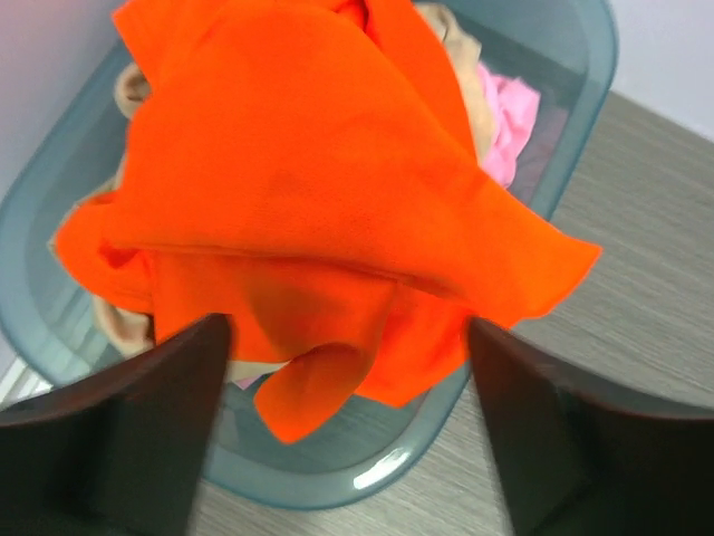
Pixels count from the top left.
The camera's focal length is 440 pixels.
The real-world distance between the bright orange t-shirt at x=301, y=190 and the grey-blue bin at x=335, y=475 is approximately 141 millimetres.
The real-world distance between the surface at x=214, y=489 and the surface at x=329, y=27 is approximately 267 millimetres.
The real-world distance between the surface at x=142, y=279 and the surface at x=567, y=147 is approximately 235 millimetres.
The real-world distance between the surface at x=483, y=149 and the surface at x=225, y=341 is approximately 182 millimetres.
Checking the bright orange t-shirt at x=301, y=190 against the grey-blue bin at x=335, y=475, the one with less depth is the bright orange t-shirt.
